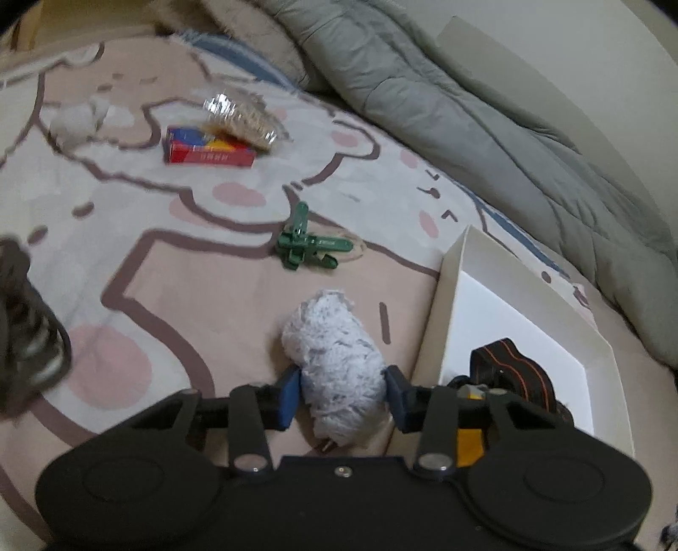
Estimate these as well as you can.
### please estimate depth for the spot at (315, 398)
Report lengths in centimeters.
approximately 12.9 cm

### Of the spot at (547, 314) and the spot at (349, 369), is the latter farther from the camera?
no

### What distance is the spot at (98, 134) from the camera at? Report lengths in centimeters.
approximately 21.5 cm

### Compute the depth of the spot at (502, 134) in camera coordinates. Report lengths in centimeters.
approximately 59.0 cm

### How far from the camera would you say the spot at (243, 84) is? Report lengths in centimeters.
approximately 42.0 cm

### How far back from the lens is the spot at (550, 368)? Report lengths in centimeters.
approximately 29.3 cm

